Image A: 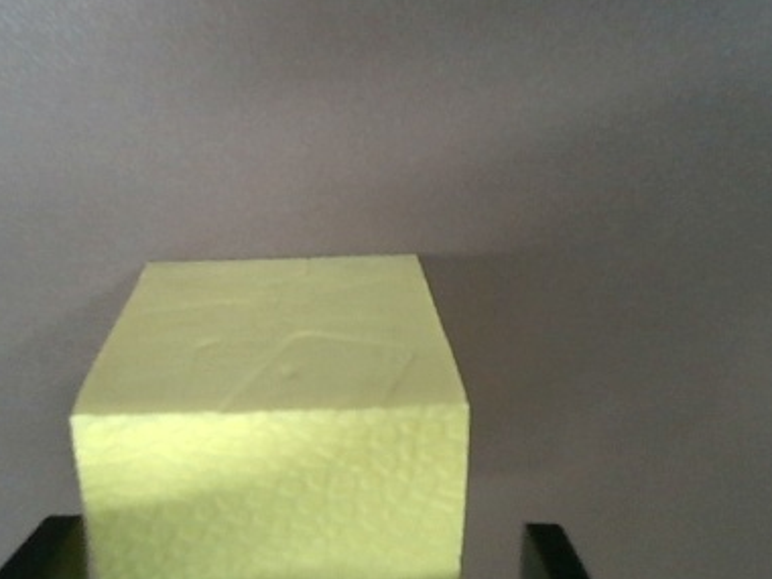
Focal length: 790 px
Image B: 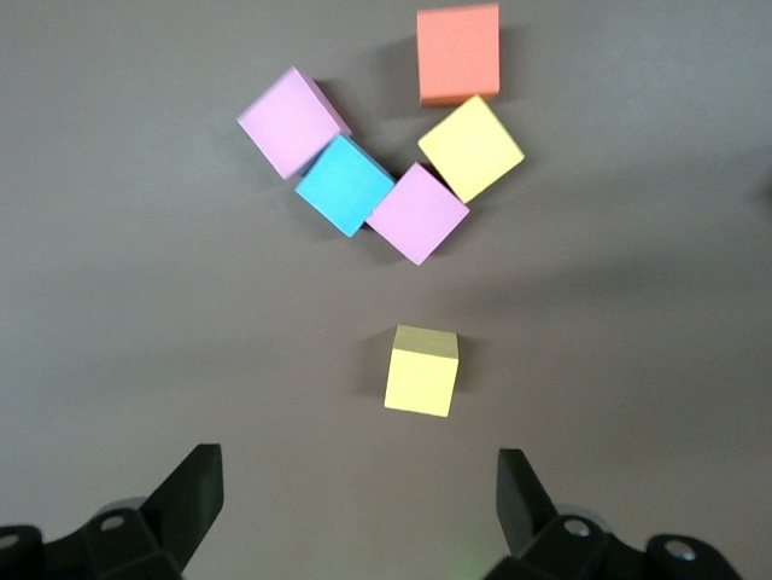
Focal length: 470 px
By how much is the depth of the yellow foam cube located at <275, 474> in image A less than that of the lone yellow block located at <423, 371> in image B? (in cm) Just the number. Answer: 30.4
